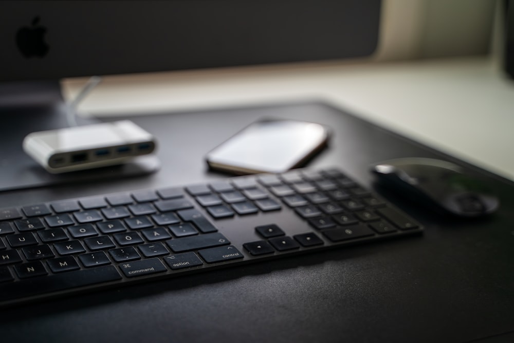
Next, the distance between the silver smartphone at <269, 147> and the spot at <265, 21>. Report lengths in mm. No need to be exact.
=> 108 millimeters
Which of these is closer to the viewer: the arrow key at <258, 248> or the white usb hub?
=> the arrow key
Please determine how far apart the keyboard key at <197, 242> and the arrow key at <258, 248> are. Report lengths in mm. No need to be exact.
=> 41 millimeters
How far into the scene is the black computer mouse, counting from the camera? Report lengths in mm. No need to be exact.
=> 705 millimeters
